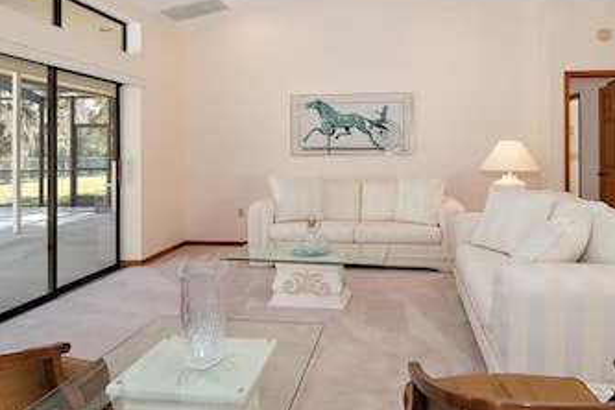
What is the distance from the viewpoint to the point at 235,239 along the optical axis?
6.12 meters

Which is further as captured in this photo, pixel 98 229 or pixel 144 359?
pixel 98 229

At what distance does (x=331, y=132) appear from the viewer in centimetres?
573

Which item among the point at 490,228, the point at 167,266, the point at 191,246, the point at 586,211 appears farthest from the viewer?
the point at 191,246

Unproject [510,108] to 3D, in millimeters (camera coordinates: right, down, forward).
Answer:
(2322, -1109, 5277)

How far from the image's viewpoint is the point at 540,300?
2127 mm

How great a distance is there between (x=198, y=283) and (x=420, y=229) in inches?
130

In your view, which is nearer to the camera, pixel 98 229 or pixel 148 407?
pixel 148 407

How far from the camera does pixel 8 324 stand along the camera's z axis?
12.1 feet

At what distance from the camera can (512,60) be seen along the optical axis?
205 inches

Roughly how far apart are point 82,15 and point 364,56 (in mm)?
2937

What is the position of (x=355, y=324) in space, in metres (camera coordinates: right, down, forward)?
(0.34, 0.78, 3.46)

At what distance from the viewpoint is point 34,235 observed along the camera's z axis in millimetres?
4203

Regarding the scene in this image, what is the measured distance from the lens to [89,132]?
473cm

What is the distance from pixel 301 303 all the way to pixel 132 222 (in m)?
2.28

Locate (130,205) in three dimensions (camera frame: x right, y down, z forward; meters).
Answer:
(-1.77, -0.04, 5.22)

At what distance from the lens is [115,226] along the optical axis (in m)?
5.20

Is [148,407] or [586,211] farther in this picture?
[586,211]

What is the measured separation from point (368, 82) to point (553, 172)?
2.26 meters

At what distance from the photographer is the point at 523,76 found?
5.21m

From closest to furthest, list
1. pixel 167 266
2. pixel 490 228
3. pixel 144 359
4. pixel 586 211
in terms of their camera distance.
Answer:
pixel 144 359 < pixel 586 211 < pixel 490 228 < pixel 167 266

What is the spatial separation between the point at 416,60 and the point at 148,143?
3.10 m

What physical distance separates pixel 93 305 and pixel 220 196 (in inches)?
90.9
